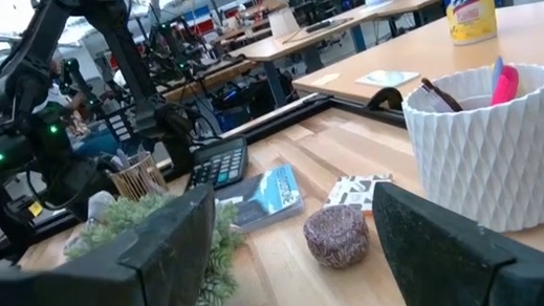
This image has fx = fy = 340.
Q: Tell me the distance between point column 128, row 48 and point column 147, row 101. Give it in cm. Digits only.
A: 10.7
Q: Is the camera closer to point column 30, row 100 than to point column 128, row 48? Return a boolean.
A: True
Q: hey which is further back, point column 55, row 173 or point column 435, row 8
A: point column 435, row 8
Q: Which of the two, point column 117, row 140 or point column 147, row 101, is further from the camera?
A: point column 117, row 140
